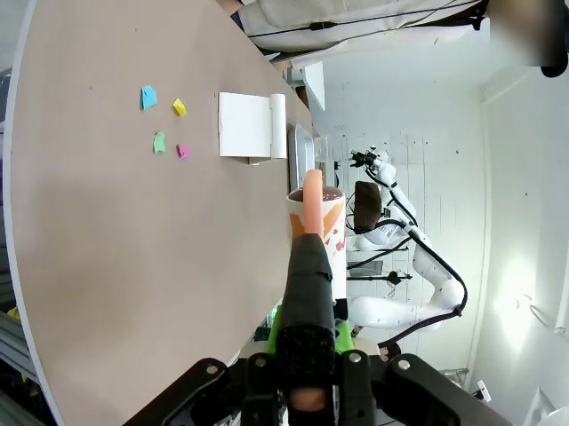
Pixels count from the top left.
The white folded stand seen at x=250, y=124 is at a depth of 496mm.
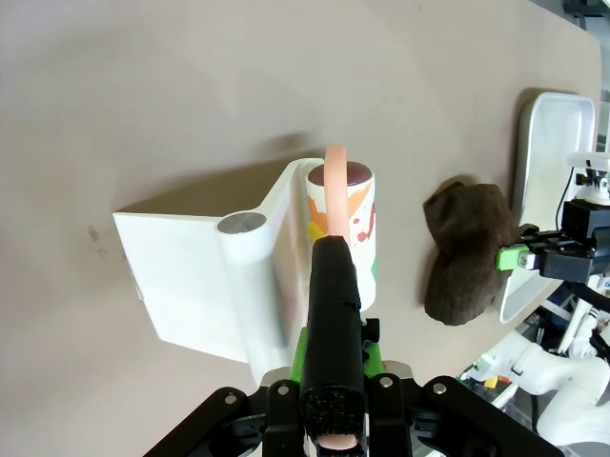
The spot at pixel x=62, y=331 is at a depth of 198mm.
